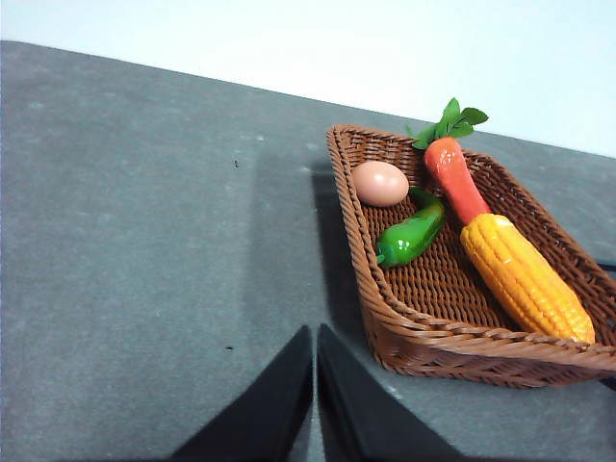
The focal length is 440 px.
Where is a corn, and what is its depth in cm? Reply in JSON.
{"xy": [525, 275], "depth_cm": 31.5}
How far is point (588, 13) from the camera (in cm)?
69.8
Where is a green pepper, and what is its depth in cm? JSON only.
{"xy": [412, 237], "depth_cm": 34.2}
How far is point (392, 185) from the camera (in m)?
0.41
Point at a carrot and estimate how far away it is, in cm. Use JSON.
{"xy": [457, 178], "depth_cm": 42.4}
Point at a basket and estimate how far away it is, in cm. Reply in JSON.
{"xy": [432, 343], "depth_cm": 22.1}
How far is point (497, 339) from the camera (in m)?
0.23
